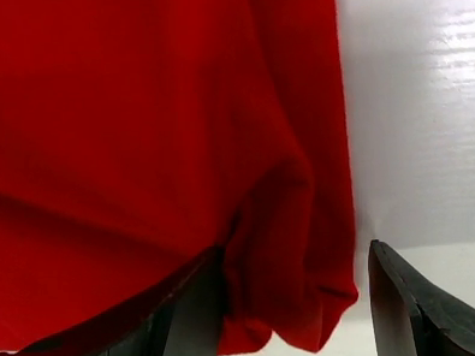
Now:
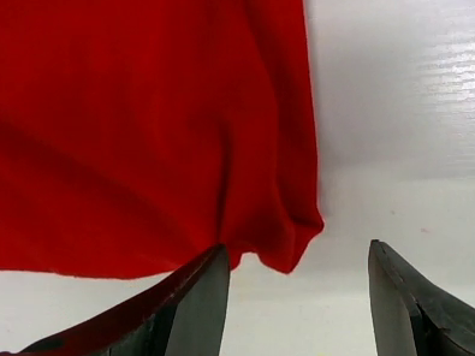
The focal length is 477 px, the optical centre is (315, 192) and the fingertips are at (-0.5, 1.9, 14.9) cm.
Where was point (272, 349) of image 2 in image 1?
out of view
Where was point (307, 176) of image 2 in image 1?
[338, 243]
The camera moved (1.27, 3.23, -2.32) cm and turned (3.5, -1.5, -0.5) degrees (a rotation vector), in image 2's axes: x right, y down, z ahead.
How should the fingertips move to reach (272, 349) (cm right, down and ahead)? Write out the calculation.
In image 1: out of view, so can't triangulate
Depth by eye ≈ 22.8 cm
Right of the camera = (x - centre x) * depth / focal length = (272 - 315) * 22.8 / 477 = -2.1 cm
Down from the camera = (y - centre y) * depth / focal length = (349 - 192) * 22.8 / 477 = 7.5 cm
Offset = (right, down, depth) - fingertips = (-2.1, 7.5, 22.8) - (-0.5, 1.9, 14.9) = (-1.6, 5.6, 7.9) cm
Between the fingers? no
